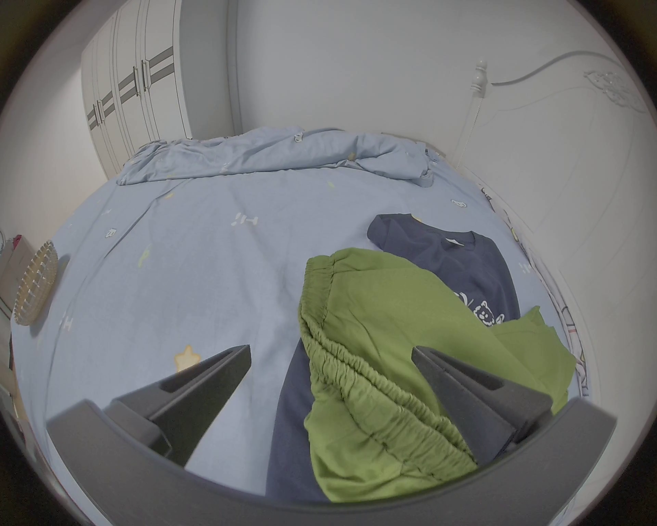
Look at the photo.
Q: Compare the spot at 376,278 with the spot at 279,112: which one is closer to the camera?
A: The nearer one is the spot at 376,278.
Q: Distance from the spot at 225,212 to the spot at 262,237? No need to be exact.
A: Somewhere around 12 centimetres.
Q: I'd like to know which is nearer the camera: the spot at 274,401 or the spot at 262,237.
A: It looks like the spot at 274,401 is nearer.
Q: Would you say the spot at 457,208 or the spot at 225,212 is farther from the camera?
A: Looks like the spot at 457,208.
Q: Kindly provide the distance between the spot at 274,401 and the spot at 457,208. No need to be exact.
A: Best guess: 54 centimetres.
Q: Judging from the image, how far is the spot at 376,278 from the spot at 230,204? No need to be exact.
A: Roughly 33 centimetres.
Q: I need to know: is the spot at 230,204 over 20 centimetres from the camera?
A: Yes.
